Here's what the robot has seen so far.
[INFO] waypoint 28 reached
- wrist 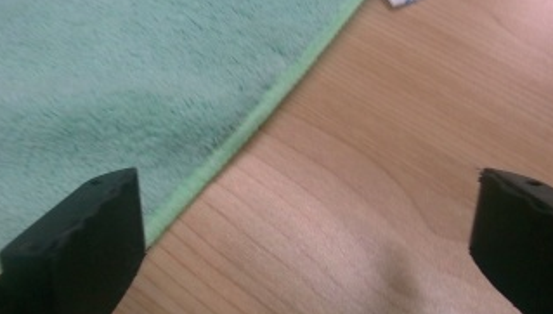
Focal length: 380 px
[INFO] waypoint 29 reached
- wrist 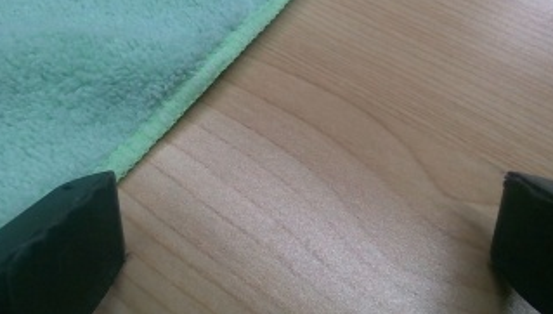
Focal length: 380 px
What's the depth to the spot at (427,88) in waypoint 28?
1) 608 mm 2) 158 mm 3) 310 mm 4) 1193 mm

2) 158 mm

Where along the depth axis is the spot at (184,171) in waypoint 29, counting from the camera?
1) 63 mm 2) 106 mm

2) 106 mm

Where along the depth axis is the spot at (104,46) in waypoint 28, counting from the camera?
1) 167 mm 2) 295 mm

1) 167 mm

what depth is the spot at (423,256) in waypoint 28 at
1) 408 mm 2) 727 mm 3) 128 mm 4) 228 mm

3) 128 mm

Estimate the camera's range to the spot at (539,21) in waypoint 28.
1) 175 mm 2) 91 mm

1) 175 mm

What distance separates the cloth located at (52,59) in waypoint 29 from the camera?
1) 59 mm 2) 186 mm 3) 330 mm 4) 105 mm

4) 105 mm

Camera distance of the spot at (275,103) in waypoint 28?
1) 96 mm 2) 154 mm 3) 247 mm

2) 154 mm

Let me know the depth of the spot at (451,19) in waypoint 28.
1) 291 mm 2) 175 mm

2) 175 mm

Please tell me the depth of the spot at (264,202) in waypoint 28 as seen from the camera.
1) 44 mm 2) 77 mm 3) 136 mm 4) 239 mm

3) 136 mm

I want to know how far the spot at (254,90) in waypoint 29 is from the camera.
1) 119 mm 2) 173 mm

1) 119 mm

